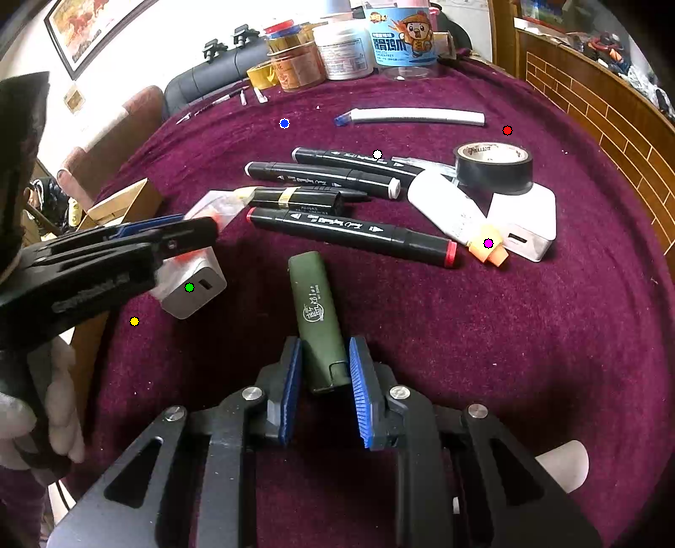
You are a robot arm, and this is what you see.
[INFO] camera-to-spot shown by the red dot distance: 186 mm.
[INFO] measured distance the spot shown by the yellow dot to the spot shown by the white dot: 256 mm.
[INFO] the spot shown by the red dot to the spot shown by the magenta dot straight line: 182 mm.
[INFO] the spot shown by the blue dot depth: 285 mm.
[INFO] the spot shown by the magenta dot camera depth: 118 mm.
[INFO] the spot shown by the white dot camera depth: 203 mm.
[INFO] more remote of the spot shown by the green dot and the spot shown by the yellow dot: The spot shown by the yellow dot.
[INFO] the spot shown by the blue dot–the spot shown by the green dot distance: 244 mm.
